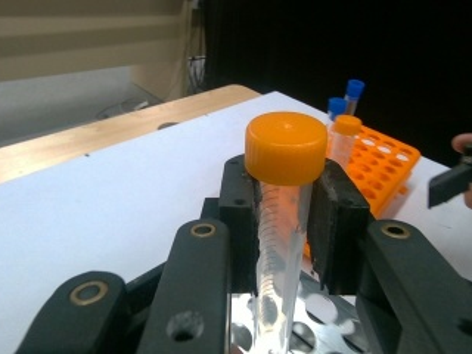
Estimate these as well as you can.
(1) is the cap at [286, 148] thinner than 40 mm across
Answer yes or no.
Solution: yes
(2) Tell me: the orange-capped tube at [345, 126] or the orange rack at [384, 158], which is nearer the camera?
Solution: Closer: the orange-capped tube
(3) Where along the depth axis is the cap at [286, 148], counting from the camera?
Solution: 8.1 cm, roughly.
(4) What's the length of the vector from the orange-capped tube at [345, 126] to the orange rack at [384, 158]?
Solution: Approximately 15.8 cm.
